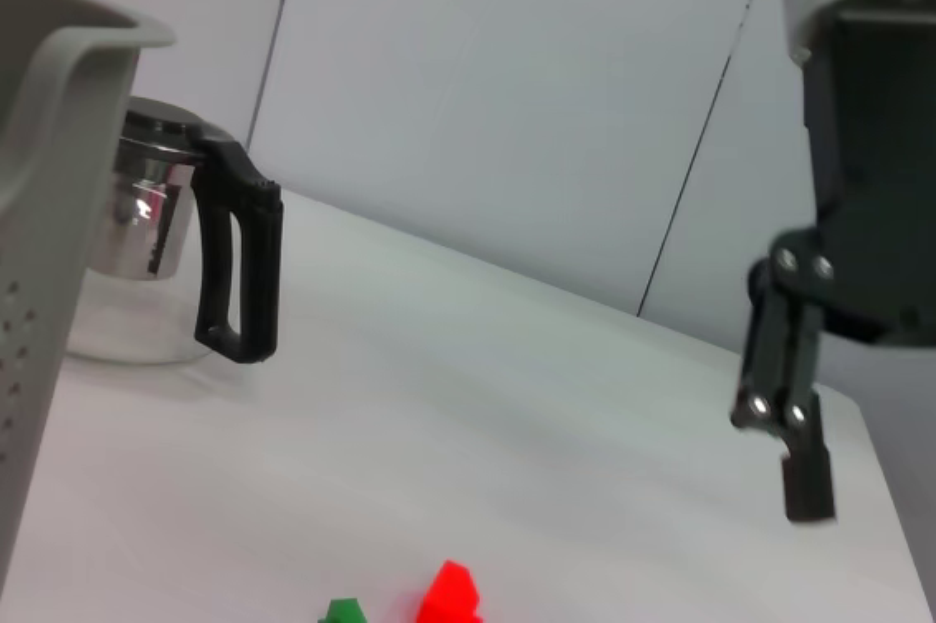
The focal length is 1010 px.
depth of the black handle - 47.8 centimetres.
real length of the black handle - 10.7 centimetres.
